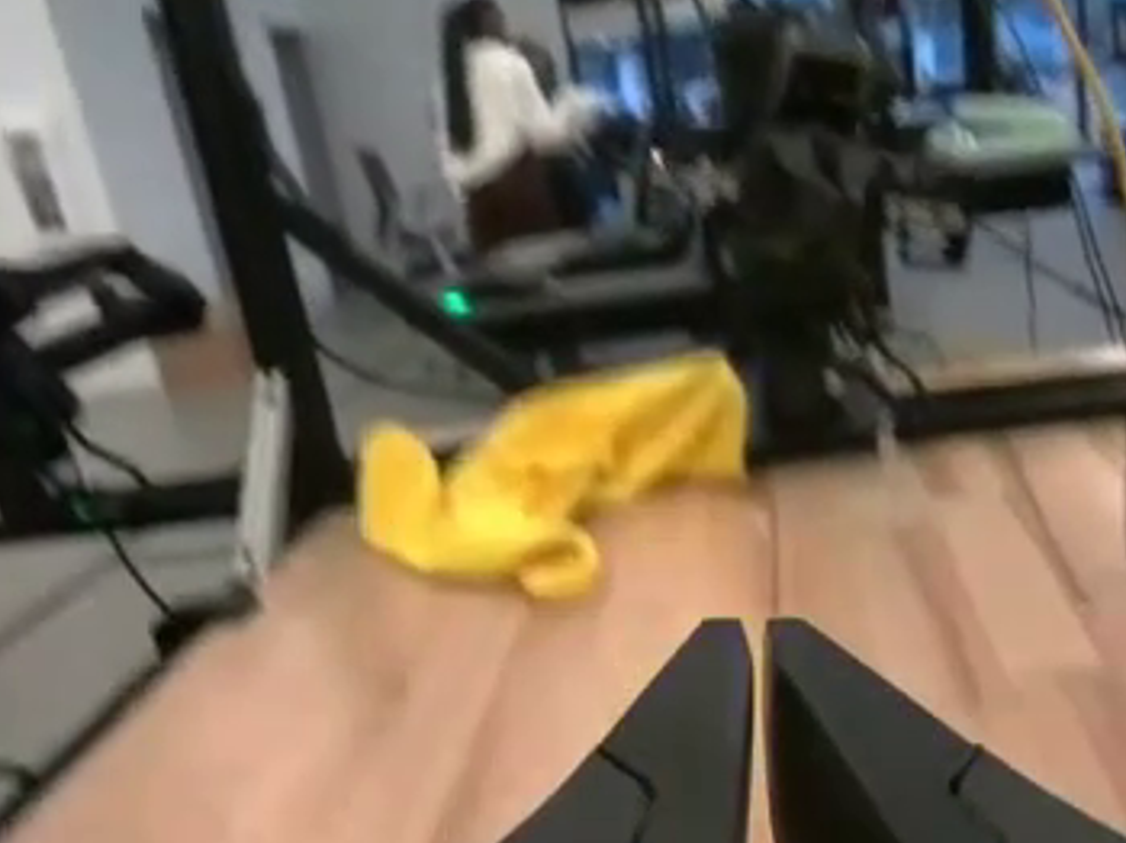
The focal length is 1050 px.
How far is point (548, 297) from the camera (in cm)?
116.1
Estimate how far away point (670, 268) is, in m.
1.185
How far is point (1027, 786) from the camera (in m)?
0.071
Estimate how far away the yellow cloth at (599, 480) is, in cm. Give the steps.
True size ≈ 25.9 cm
Edge pixels: (363, 540), (744, 445)
Size in the image = √((744 - 363)² + (540 - 445)²) = 393 px
Depth = focal length × true size / size in the image = 1050 × 25.9 / 393 = 69.2 cm
